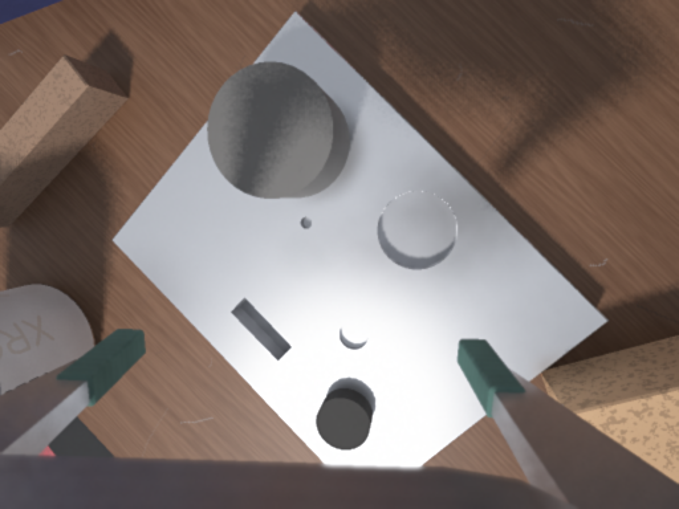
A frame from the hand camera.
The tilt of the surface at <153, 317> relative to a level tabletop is 0 deg.
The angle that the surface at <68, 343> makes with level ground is 90 deg.
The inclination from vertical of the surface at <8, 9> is 0 deg.
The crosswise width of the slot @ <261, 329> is 0.4 inches.
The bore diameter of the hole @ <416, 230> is 1.3 inches.
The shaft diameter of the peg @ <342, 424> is 1.0 inches.
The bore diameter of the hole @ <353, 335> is 0.6 inches.
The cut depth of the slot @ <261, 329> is 0.4 inches.
